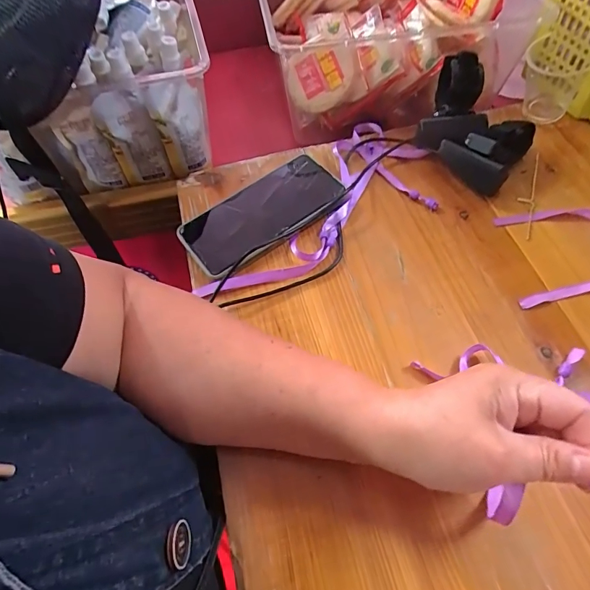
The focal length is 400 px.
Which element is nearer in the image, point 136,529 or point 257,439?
point 136,529

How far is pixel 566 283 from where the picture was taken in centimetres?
35.6

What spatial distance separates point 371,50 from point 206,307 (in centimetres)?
35.3

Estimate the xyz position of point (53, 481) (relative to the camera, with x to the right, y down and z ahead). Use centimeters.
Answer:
(-10.5, 8.1, 17.6)

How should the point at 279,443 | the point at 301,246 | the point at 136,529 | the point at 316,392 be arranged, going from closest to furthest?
the point at 136,529, the point at 316,392, the point at 279,443, the point at 301,246

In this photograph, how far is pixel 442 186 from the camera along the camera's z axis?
0.42 meters

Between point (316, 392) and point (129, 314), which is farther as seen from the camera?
point (129, 314)

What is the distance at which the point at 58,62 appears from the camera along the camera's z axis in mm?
347

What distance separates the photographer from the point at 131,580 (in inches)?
7.23

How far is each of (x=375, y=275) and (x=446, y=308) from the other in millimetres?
68

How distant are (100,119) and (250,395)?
31.8 centimetres

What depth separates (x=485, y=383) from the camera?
22.0 centimetres

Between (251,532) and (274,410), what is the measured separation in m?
0.09

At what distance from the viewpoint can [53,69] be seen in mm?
347

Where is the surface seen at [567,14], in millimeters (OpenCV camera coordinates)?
(294, -302, 436)

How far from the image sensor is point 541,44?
1.540 ft

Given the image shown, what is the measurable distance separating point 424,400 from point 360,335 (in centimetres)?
11.8

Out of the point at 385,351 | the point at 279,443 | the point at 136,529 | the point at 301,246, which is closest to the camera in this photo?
the point at 136,529

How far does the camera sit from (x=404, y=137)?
1.487 feet

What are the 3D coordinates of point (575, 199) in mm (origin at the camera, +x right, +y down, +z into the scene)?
(288, -98, 415)

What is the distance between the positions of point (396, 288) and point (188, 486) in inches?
9.01

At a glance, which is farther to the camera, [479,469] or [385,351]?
[385,351]

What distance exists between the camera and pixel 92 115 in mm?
394
